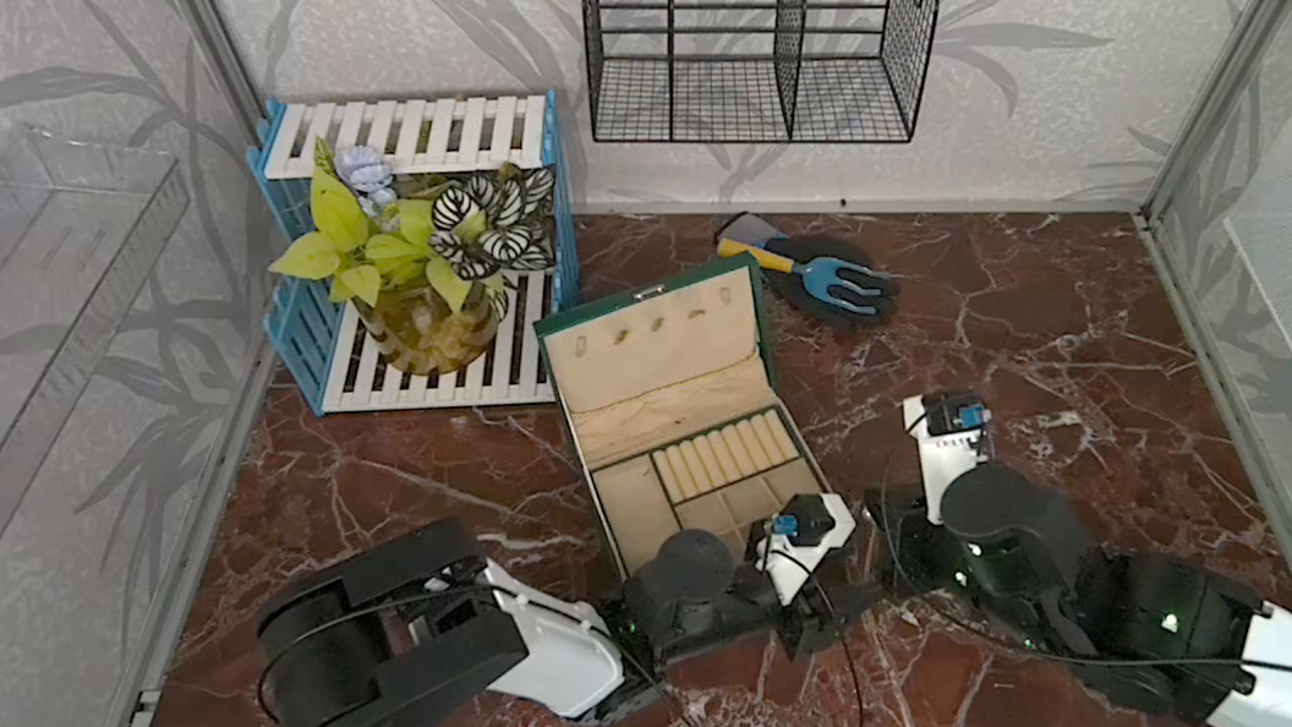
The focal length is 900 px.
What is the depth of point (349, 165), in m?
0.87
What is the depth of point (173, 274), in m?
0.99
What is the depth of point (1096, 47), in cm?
109.1
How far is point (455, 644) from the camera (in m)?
0.47
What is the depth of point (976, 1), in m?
1.05
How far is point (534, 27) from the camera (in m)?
1.06
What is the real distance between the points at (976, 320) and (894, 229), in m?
0.17
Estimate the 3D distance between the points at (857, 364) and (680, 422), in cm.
24.4
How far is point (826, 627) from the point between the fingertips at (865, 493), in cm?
10.9
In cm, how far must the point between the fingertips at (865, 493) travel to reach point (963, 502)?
19.5
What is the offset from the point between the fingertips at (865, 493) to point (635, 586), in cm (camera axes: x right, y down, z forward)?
-18.2, 4.5, -9.2
